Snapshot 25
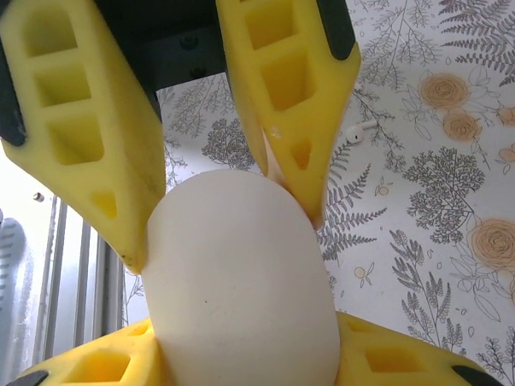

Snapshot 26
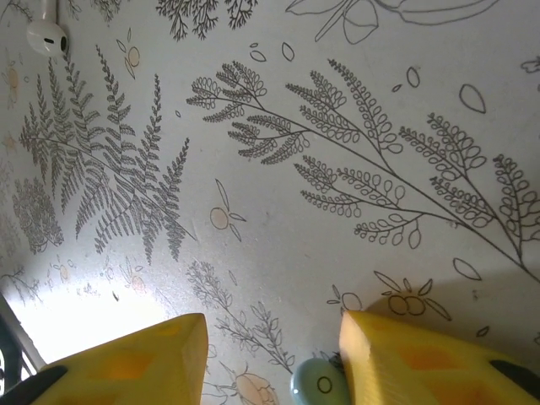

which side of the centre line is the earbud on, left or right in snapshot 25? Right
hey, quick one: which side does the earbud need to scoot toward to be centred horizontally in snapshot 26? Right
